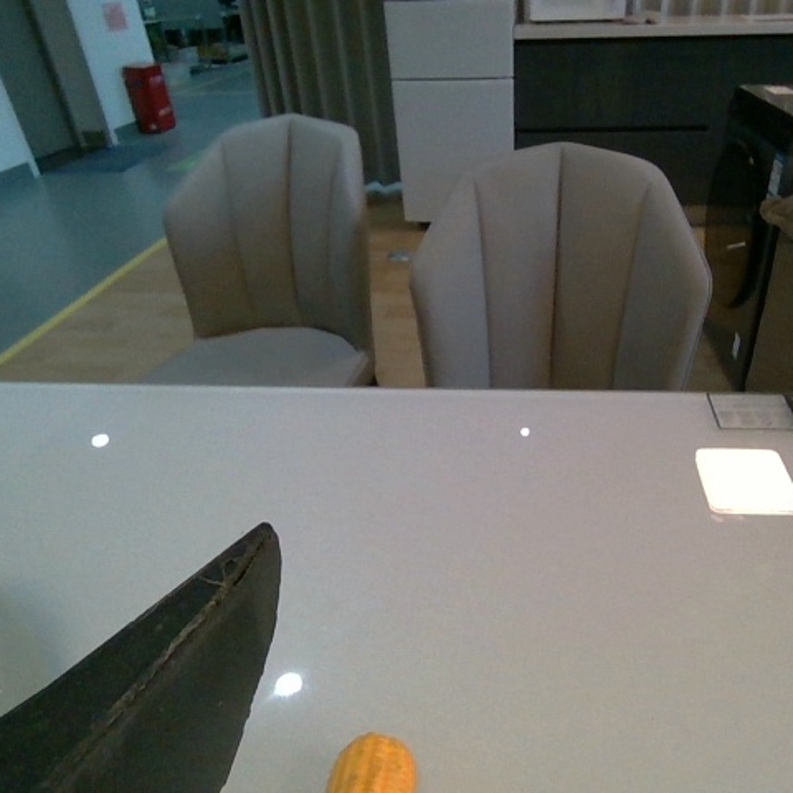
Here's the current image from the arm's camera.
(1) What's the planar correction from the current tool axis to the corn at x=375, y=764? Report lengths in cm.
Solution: left by 8, then down by 30
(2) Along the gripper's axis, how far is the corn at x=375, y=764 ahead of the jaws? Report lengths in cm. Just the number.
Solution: 14
